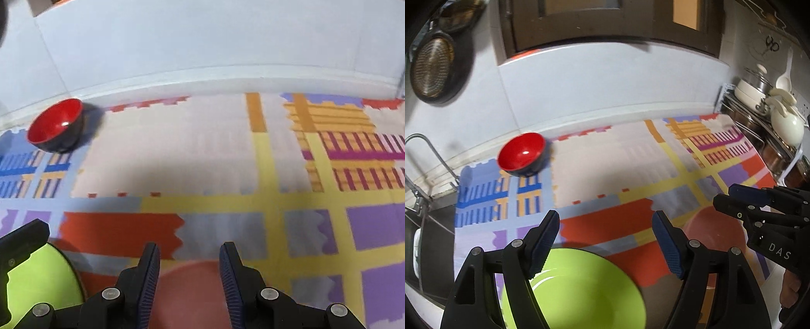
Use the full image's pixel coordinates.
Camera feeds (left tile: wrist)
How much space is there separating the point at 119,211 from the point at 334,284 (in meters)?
0.274

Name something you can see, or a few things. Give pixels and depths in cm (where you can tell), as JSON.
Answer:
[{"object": "plate", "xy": [43, 285], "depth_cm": 21.8}, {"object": "red bowl", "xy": [55, 131]}]

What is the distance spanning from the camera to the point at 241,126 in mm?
371

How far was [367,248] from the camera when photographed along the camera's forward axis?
0.221 m

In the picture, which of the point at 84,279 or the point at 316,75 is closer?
the point at 84,279

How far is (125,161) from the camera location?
1.146ft

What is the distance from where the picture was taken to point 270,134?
0.355 metres

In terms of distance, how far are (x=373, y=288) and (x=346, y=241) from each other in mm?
69

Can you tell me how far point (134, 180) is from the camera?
1.062 ft

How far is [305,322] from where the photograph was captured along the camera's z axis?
6.4 centimetres

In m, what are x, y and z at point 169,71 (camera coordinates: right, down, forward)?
(-0.059, -0.169, 0.405)

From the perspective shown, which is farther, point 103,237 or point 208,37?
point 208,37

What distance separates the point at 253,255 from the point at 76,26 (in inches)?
17.38

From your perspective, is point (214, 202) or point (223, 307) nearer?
point (223, 307)

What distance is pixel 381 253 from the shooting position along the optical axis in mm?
213

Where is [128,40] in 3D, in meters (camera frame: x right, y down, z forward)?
(-0.122, -0.215, 0.354)

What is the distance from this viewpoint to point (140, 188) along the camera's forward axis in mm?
314

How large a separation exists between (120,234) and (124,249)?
0.022 metres
